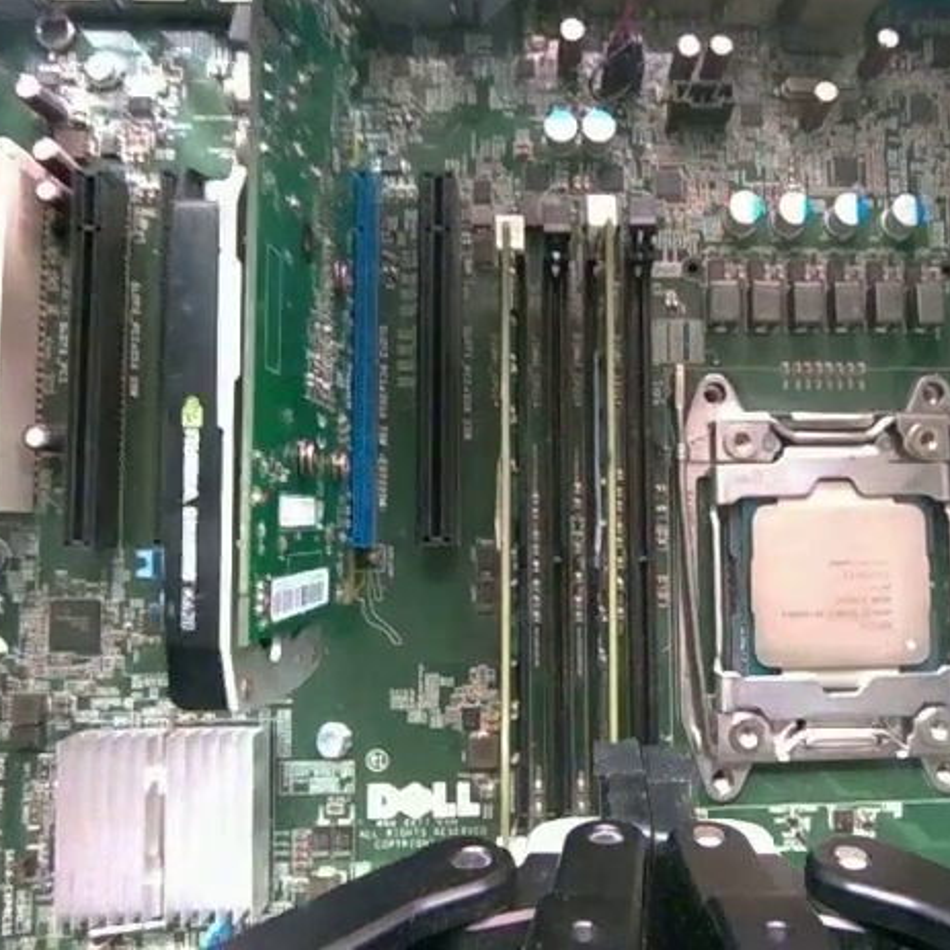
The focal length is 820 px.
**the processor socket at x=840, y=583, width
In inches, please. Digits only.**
1.7

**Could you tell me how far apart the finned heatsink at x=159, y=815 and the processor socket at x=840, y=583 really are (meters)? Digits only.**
0.165

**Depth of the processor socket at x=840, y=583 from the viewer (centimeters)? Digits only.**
19.4

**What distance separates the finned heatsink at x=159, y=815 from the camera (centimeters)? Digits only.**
18.0

